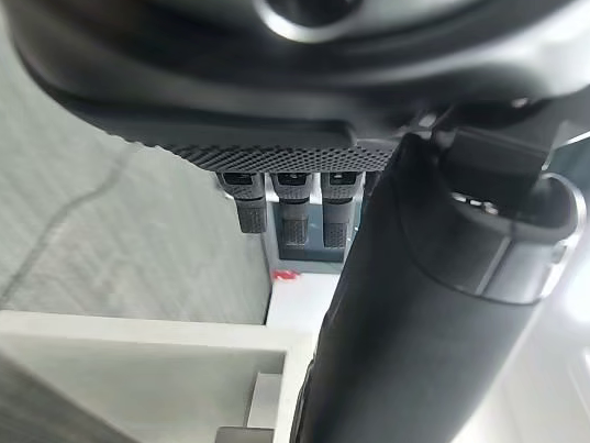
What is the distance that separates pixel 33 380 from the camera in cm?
95.0

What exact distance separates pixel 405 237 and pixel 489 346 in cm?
2.9

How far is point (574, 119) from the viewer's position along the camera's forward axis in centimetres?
4.9

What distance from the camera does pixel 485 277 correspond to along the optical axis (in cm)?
5.9

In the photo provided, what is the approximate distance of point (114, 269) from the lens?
4.105 ft

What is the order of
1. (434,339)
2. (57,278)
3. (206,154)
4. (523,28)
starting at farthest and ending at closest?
1. (57,278)
2. (206,154)
3. (434,339)
4. (523,28)

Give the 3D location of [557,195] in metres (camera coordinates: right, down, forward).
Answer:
(0.046, -0.005, 0.054)

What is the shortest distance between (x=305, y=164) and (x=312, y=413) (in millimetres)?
67

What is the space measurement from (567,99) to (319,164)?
0.197 ft

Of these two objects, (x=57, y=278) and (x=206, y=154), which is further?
(x=57, y=278)

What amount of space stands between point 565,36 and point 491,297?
44 millimetres

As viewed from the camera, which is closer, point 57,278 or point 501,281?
point 501,281

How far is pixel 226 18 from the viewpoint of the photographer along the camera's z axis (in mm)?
54

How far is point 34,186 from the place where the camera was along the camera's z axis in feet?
3.022

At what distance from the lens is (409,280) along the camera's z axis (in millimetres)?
66

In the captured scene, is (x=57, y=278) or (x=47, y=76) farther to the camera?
(x=57, y=278)

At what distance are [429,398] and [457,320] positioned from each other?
21mm

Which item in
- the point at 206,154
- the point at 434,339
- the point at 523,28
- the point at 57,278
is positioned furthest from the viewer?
the point at 57,278

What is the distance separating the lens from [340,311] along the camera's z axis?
8.0cm

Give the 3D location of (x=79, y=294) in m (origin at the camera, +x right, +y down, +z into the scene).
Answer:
(-0.654, 0.222, 1.096)

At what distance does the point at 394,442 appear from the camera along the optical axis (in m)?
0.076

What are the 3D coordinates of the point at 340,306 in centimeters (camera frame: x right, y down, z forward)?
(1.1, 2.0, 8.0)

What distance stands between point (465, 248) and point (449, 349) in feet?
0.077
